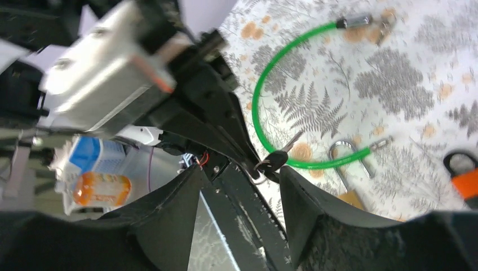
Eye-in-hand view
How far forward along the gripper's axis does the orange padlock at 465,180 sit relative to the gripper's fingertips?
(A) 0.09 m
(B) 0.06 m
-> B
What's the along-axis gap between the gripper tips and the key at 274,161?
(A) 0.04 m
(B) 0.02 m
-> A
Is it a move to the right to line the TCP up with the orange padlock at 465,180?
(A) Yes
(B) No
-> A
